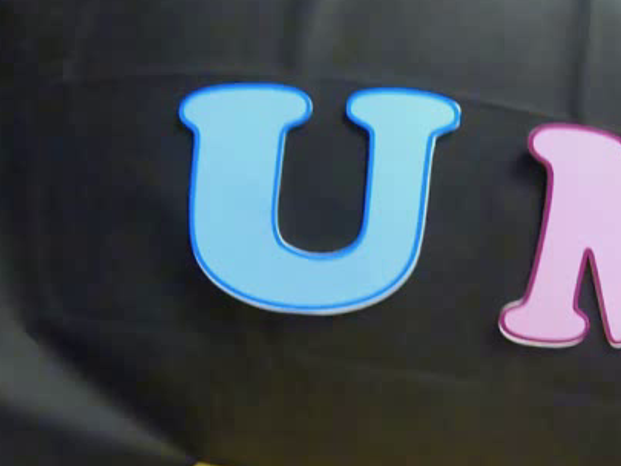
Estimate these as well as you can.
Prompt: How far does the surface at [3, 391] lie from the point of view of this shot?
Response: 23 in.

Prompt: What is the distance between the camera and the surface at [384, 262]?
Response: 23 in.

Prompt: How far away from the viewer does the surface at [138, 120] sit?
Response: 25 in.

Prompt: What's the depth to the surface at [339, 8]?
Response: 25 in.

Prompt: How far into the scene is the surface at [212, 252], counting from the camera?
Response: 24 in.

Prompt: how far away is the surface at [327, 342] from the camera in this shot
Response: 23 in.

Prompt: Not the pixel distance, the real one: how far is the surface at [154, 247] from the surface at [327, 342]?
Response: 11 in.

